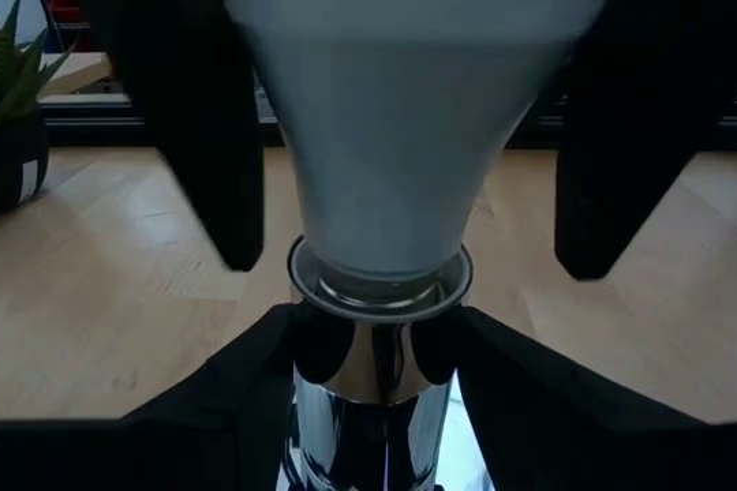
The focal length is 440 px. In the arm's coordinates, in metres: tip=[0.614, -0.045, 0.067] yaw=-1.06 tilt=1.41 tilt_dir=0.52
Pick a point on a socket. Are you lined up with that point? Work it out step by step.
Socket: at (370, 362)
Spot straight below the gripper: (369, 464)
Offset right in the picture ≈ -0.002 m
Offset up in the picture ≈ -0.023 m, ignoring height (the point only appears above the landing spot because of the viewpoint)
Picture right, in the arm's axes = (cos(yaw), sin(yaw)) = (cos(-1.06), sin(-1.06)) = (0.489, -0.872)
Picture up, in the arm's axes = (-sin(yaw), cos(yaw)) = (0.872, 0.489)
Move = offset right * picture right + offset up * picture up = -0.002 * (0.489, -0.872) + (-0.023) * (0.872, 0.489) = (-0.021, -0.010) m
New position = tip + move = (0.614, -0.045) + (-0.021, -0.010) = (0.593, -0.055) m
Distance to move = sqrt((-0.021)^2 + (-0.010)^2) = 0.023 m
Lined up (within 0.02 m)? 0.023 >= 0.02, so no
